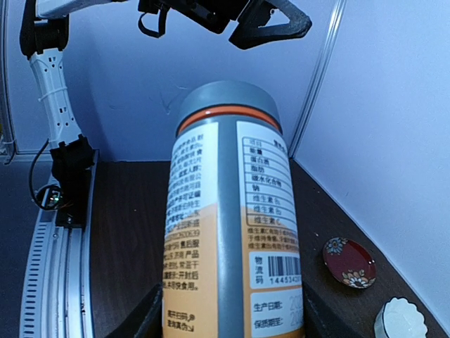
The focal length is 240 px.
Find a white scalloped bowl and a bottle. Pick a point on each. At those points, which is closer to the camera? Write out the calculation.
White scalloped bowl: pixel (399, 320), depth: about 35.3 cm
Bottle: pixel (232, 276), depth: about 6.1 cm
Compare the depths: 6.1 < 35.3
Closer to the camera: bottle
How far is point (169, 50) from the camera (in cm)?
58.9
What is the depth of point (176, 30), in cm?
56.2
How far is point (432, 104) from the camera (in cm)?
44.4
